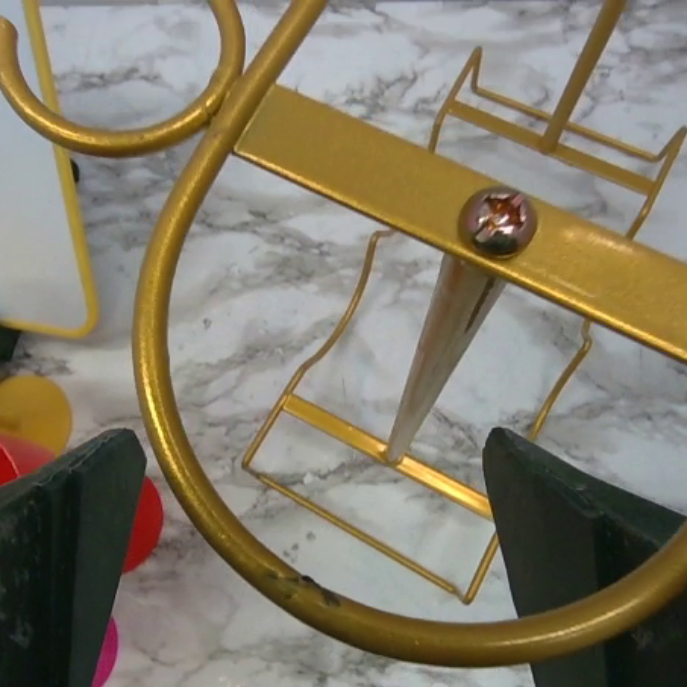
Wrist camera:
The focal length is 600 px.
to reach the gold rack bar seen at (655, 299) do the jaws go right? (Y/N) Y.
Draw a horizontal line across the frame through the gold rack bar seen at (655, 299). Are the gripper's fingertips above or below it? Below.
